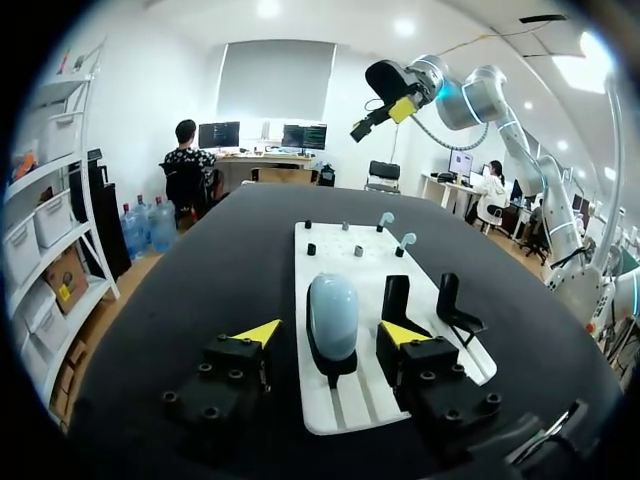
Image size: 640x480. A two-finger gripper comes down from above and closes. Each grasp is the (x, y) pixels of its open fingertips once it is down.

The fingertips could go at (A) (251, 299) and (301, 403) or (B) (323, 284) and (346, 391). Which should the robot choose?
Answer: B

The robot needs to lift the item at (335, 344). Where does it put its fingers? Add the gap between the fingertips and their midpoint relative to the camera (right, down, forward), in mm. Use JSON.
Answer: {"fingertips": [[291, 329], [366, 324]], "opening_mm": 47, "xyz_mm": [0, 51, 121]}

